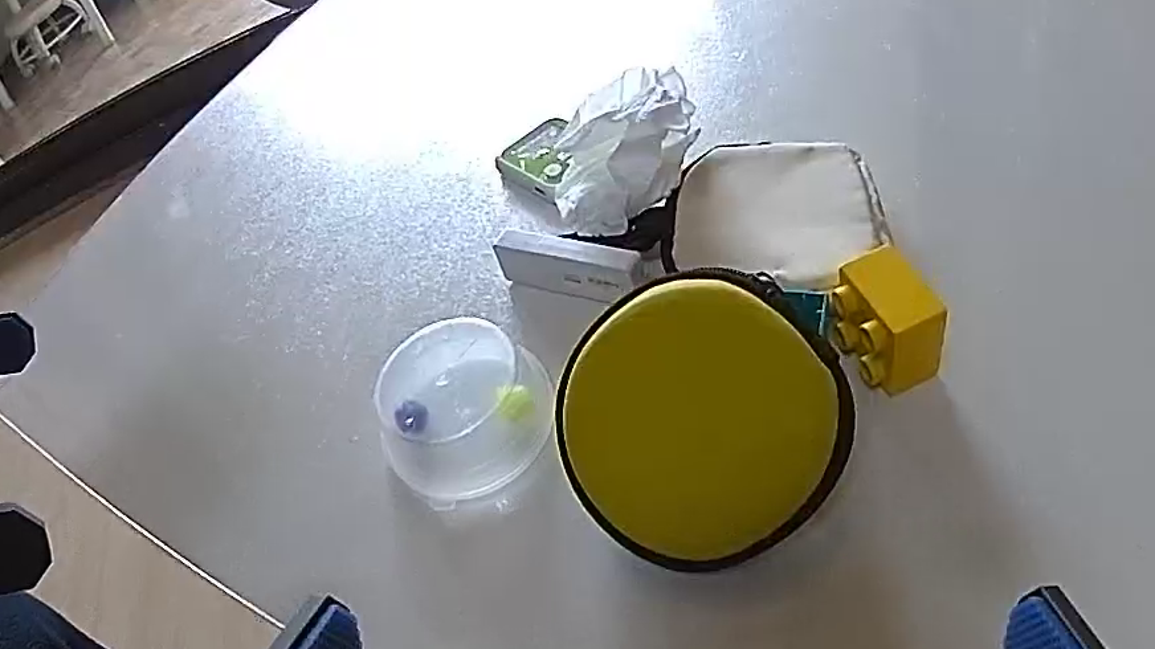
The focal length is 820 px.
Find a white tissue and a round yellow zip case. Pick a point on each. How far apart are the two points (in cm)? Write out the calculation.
White tissue: at (629, 139), depth ≈ 27.1 cm
Round yellow zip case: at (703, 413), depth ≈ 20.7 cm
Difference across the image ≈ 9.4 cm
Depth difference = 27.1 − 20.7 = 6.4 cm
Distance = √(difference across the image² + depth difference²) = √(9.4² + 6.4²) = 11.4 cm
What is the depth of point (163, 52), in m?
1.661
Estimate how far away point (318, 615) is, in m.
0.101
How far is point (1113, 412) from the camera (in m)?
0.232
